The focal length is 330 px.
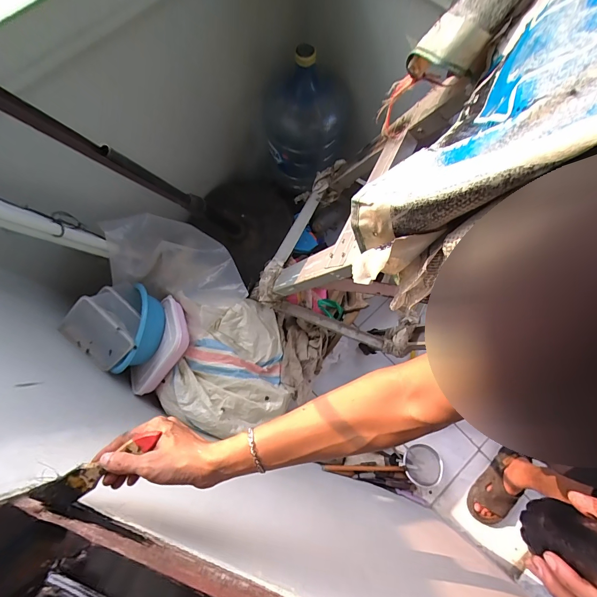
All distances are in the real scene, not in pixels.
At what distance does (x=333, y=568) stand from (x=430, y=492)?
2.657 ft

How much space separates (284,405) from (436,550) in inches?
18.49

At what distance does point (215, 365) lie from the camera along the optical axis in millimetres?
886

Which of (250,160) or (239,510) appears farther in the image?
(250,160)

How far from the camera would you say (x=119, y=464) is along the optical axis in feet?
1.157

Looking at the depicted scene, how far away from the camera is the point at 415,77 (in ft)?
1.518

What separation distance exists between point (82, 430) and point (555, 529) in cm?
69.1

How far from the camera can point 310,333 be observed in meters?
0.992

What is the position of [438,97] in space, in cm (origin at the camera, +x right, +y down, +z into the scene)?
(22.2, -31.8, 51.8)

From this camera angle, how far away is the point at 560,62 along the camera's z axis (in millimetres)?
270

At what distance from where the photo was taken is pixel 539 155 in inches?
9.89

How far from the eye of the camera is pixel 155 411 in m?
0.898

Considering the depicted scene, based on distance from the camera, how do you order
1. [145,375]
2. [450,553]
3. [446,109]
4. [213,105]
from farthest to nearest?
[213,105]
[145,375]
[450,553]
[446,109]

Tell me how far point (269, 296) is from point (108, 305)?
41.0 cm

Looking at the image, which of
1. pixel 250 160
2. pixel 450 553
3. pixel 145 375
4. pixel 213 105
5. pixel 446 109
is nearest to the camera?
pixel 446 109

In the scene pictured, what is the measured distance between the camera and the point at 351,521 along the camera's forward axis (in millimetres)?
661

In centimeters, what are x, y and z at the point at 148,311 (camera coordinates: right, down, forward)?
(-37.9, 3.2, 82.5)

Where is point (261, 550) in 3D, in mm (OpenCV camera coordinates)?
(-48, 327, 425)

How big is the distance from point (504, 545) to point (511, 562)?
0.041 metres

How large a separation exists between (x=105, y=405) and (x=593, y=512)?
81.6 cm

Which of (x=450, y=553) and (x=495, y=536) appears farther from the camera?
(x=495, y=536)

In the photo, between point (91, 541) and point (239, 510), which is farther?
point (239, 510)

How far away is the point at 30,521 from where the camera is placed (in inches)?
13.37
